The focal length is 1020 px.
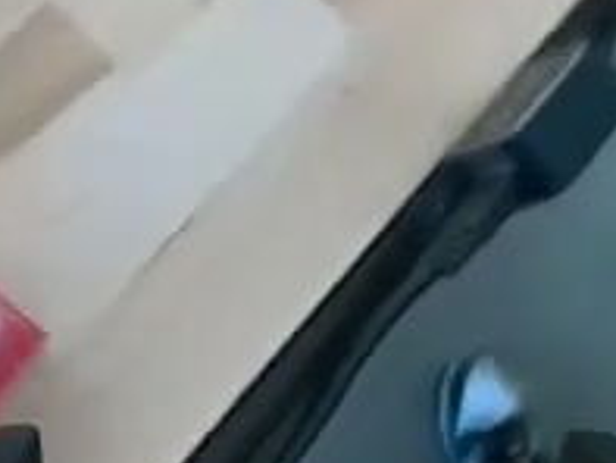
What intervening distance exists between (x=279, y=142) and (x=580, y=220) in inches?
44.17

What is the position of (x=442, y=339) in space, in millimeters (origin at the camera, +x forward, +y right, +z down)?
(1316, 169, 140)

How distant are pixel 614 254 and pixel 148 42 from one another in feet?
3.85

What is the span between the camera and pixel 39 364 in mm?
309

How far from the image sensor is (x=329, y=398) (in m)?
0.34

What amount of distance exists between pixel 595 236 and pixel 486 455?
33.6cm

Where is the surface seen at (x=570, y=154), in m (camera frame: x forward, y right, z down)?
(0.318, 0.078, -0.023)

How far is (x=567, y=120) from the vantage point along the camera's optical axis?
0.32m

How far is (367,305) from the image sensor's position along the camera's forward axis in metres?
0.35

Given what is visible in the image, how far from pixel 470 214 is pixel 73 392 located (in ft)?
0.45

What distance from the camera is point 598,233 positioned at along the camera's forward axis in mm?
1411

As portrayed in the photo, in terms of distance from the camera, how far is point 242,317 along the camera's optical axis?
0.33m

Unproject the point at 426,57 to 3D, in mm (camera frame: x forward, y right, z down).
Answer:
(372, 41, -61)

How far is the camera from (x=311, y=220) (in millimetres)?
347

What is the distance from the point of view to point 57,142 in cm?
32.2

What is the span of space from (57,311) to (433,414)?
102.8 cm

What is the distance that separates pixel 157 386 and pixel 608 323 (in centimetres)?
116.2

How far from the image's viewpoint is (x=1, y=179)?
31.4cm
